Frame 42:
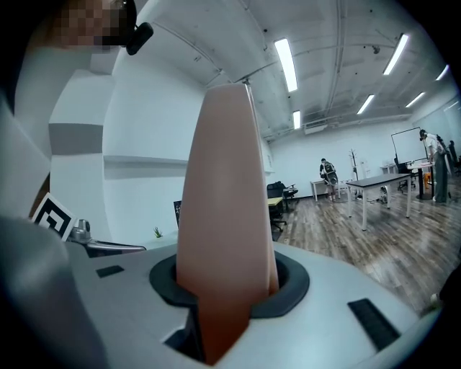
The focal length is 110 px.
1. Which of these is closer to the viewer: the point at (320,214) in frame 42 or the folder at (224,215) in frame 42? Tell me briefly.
The folder at (224,215) in frame 42 is closer to the camera.
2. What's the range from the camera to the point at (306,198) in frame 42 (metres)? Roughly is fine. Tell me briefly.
4.2 meters from the camera.
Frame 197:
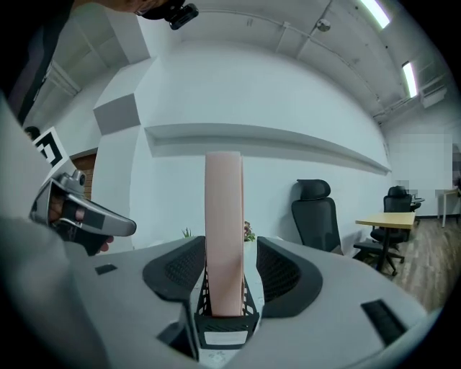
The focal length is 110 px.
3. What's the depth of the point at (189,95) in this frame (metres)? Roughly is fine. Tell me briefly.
Maybe 0.6 meters.
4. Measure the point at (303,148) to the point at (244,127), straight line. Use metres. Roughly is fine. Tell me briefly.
Estimated: 0.6 meters.
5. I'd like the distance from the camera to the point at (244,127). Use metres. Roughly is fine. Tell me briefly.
Around 0.7 meters.
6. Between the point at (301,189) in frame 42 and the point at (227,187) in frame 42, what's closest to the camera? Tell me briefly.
The point at (227,187) in frame 42 is in front.
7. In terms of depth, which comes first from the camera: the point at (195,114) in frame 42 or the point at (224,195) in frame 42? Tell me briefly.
the point at (224,195) in frame 42
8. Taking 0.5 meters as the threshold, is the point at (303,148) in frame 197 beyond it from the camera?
yes
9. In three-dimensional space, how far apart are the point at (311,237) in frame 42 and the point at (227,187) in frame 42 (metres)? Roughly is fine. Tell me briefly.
Somewhere around 2.2 meters.
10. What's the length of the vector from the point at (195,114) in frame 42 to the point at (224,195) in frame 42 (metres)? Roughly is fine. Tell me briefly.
Straight line: 1.7 meters.
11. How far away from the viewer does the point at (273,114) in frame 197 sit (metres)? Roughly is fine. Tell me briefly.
It's about 0.7 meters away.
